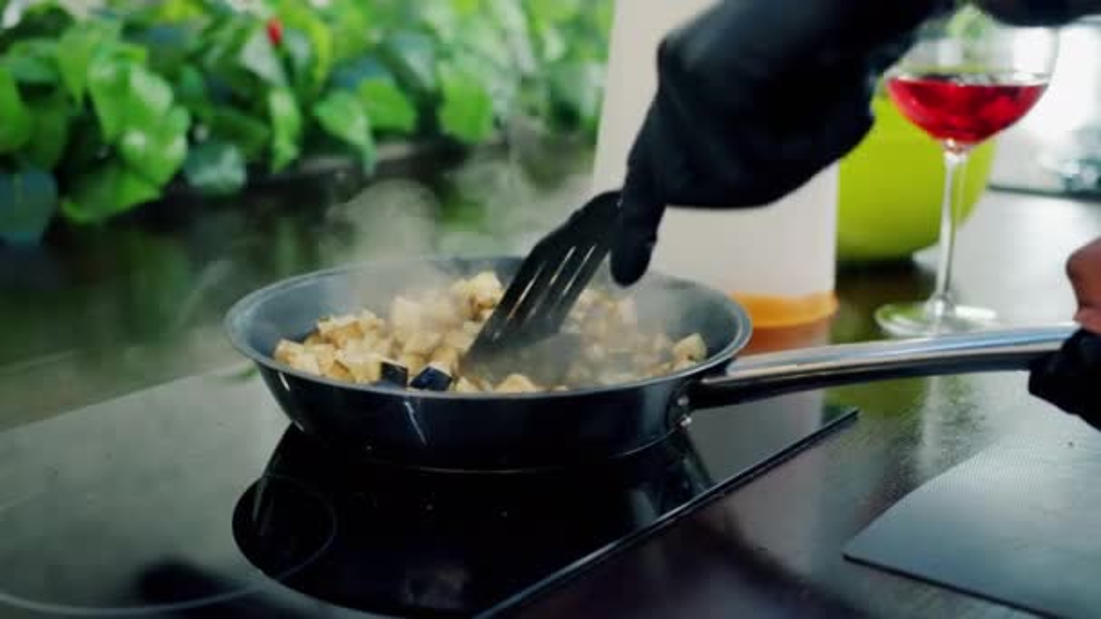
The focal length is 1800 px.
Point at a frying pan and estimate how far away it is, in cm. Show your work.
Location: (565, 409)
Opposite edges: (261, 373), (1065, 337)
Apparent size = sqrt((1065 - 261)^2 + (373 - 337)^2) = 805 px
True size: about 39.6 cm
Distance = focal length * true size / apparent size = 1800 * 39.6 / 805 = 88.5 cm
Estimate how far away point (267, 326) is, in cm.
98.6
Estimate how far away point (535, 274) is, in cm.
95.0
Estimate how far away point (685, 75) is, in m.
0.753
